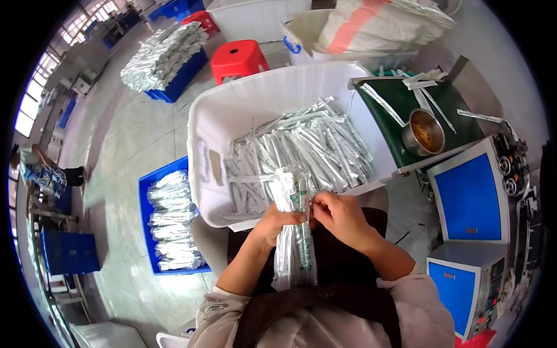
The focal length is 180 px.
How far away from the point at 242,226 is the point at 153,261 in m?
0.642

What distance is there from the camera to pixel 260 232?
30.4 cm

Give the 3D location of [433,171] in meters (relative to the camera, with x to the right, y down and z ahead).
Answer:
(0.789, -0.072, 0.683)

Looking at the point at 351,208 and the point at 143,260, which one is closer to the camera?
the point at 351,208

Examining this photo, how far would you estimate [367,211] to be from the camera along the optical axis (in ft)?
1.514

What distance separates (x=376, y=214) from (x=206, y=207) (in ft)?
1.663

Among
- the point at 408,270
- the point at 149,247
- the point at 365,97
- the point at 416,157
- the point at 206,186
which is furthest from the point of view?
the point at 149,247

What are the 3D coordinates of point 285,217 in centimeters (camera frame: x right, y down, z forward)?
(0.5, 4.9, 27.7)

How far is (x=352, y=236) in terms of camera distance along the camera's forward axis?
0.827ft

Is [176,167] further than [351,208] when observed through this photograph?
Yes

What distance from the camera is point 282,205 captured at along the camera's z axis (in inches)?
11.50

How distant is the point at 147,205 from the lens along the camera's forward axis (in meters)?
0.755

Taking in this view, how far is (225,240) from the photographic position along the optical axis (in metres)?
0.472

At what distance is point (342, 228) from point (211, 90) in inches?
23.78

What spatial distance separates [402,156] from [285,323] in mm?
498

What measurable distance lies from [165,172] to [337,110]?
972 millimetres

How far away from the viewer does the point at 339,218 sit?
0.254 metres

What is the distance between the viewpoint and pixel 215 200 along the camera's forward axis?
607 mm

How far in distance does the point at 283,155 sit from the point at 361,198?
0.341 metres

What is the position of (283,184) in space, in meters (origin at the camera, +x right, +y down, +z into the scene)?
(0.002, -0.002, 0.280)

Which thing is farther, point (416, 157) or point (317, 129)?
point (317, 129)

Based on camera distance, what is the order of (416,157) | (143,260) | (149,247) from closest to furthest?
(416,157) < (149,247) < (143,260)

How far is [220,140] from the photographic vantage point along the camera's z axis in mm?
767
